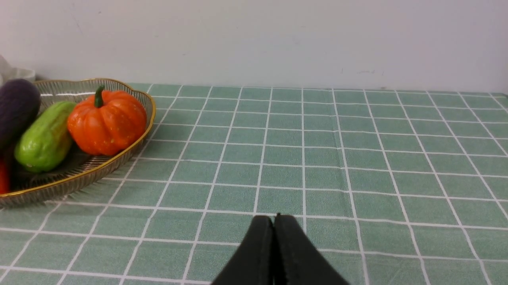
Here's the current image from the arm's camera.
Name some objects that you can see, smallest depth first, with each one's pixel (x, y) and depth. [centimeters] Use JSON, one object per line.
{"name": "red vegetable", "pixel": [4, 175], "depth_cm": 34.6}
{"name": "green vegetable", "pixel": [48, 141], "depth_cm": 36.1}
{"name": "purple eggplant", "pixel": [20, 100], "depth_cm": 37.3}
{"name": "orange pumpkin", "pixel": [107, 122], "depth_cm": 38.4}
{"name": "white object", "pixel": [462, 45], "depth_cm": 53.1}
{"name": "white object", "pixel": [7, 72], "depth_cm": 57.4}

